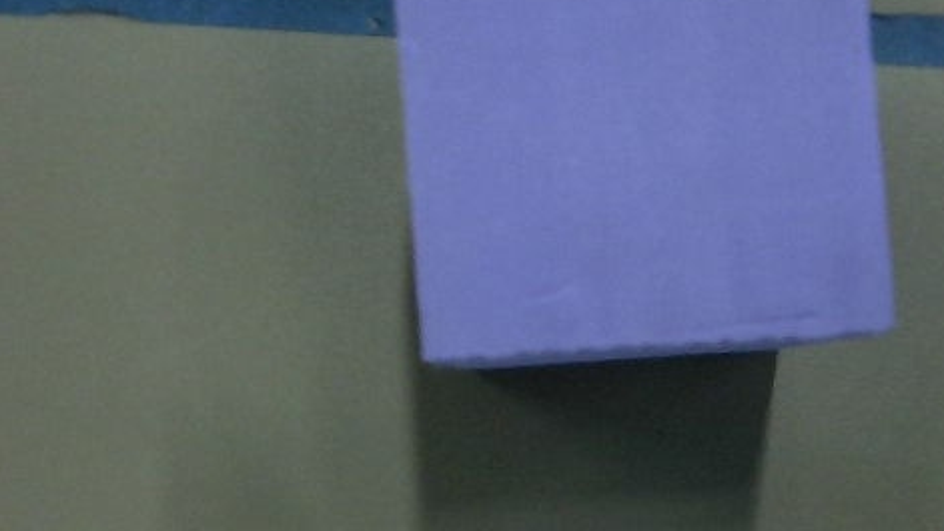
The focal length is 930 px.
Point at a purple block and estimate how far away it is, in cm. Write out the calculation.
Position in the image: (638, 59)
Opposite edges: (408, 137), (874, 102)
Size in pixels = √((874 − 408)² + (137 − 102)²) = 467 px
Real size ≈ 5.8 cm
Depth = focal length × real size ÷ size in pixels = 930 × 5.8 ÷ 467 = 11.6 cm
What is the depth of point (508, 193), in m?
0.116
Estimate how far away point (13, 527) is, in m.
0.175
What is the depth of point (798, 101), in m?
0.116
